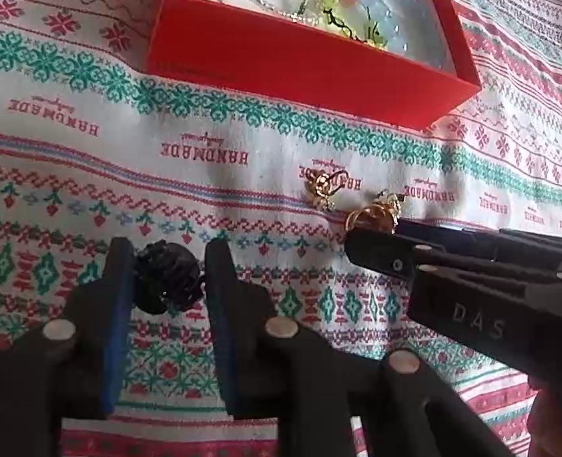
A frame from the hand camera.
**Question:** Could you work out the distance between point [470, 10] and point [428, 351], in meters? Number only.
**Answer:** 0.280

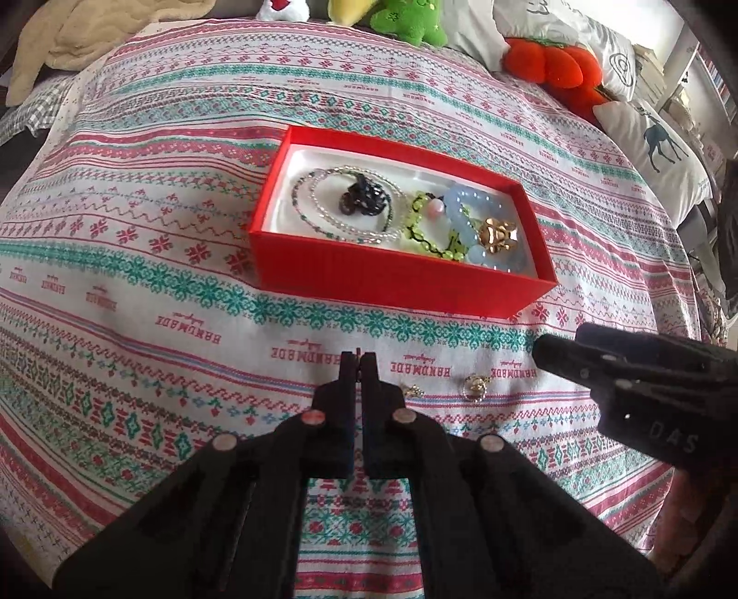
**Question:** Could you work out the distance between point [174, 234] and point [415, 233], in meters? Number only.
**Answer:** 0.149

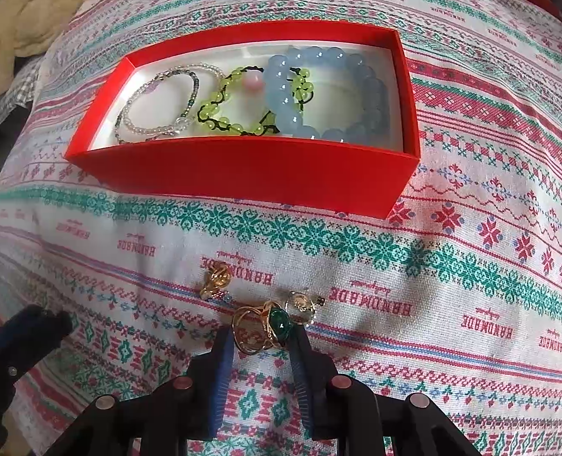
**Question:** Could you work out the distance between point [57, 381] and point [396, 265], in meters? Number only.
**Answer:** 0.238

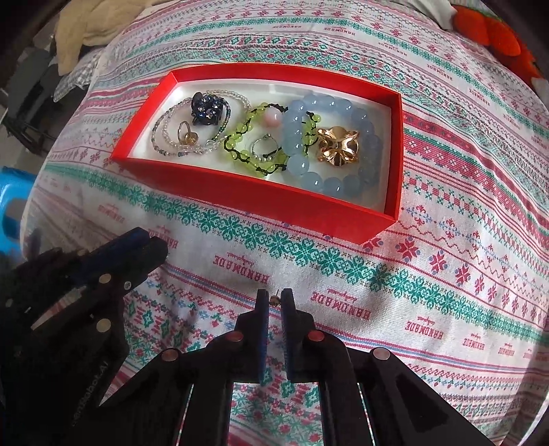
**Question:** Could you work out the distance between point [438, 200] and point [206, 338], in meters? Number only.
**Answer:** 0.197

